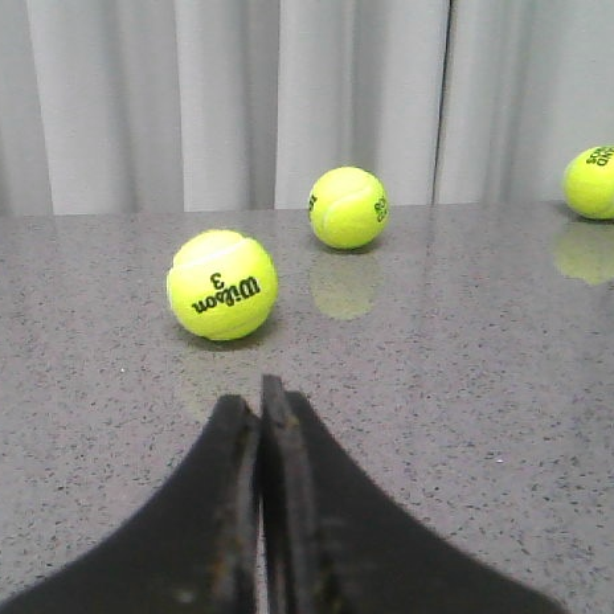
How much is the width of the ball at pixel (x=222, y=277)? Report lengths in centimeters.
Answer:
6.9 centimeters.
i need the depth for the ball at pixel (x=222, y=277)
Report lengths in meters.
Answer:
0.391 meters.
